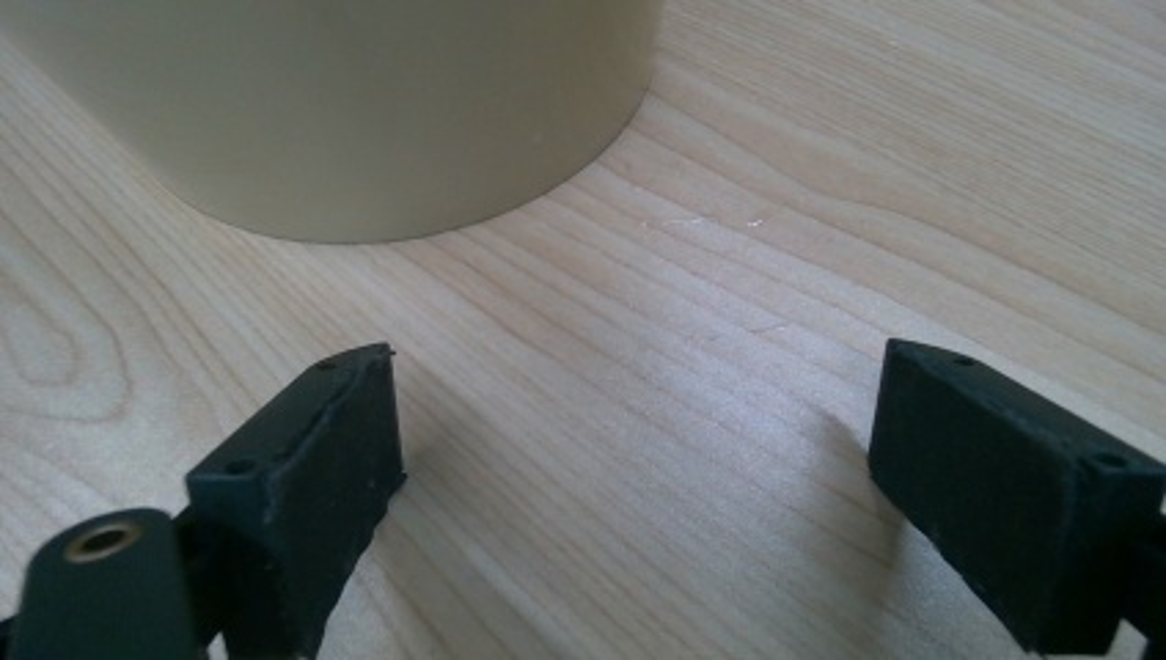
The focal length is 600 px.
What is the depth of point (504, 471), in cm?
10.1
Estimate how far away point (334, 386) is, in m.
0.071
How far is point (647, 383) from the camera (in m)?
0.108
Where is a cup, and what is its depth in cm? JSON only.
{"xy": [336, 119], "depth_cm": 9.4}
